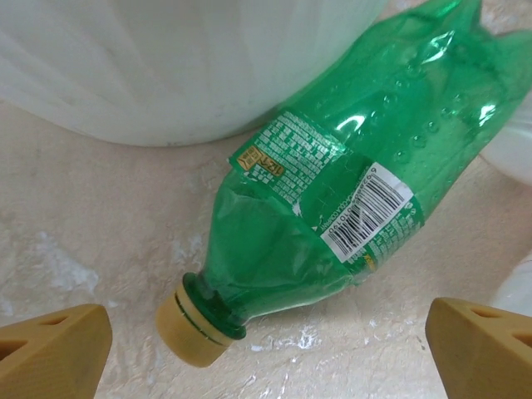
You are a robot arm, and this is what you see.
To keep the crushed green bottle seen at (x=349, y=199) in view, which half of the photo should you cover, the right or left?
Left

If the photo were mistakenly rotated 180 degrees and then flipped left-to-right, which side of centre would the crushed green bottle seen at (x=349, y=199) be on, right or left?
Right

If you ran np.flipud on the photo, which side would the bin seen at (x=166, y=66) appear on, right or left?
Left

